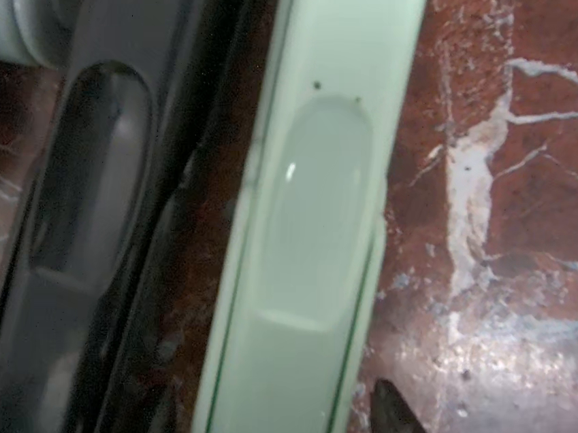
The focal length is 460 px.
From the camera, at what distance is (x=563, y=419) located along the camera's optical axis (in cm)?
11.9

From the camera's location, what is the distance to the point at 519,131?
106mm

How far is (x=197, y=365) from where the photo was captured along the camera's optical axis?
0.373 feet

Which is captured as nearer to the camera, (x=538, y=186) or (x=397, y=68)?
(x=397, y=68)

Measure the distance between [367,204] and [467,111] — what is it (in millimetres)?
49

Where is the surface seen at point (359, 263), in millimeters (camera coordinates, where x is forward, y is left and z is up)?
(72, -11, -6)

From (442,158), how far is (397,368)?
0.156 ft

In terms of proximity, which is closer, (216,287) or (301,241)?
(301,241)

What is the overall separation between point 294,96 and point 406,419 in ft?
0.186

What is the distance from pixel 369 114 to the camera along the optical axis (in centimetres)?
6.7

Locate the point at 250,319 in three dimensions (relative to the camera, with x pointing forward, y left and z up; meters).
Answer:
(0.074, 0.006, -0.015)

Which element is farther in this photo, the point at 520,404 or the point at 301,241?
the point at 520,404

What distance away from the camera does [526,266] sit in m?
0.111

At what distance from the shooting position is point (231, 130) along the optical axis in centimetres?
10.4

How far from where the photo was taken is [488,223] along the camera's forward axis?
0.109 m

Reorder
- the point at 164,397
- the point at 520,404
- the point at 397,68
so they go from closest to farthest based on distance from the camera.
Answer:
1. the point at 397,68
2. the point at 164,397
3. the point at 520,404

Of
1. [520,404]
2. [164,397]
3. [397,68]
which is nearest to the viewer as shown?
[397,68]

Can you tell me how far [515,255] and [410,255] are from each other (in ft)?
0.080

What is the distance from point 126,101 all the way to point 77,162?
12 mm

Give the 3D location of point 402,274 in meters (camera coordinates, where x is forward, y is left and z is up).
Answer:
(0.111, -0.026, -0.012)

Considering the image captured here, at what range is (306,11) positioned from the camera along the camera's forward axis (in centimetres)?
6.4

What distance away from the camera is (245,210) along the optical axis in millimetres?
74

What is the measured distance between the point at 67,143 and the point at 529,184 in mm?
98
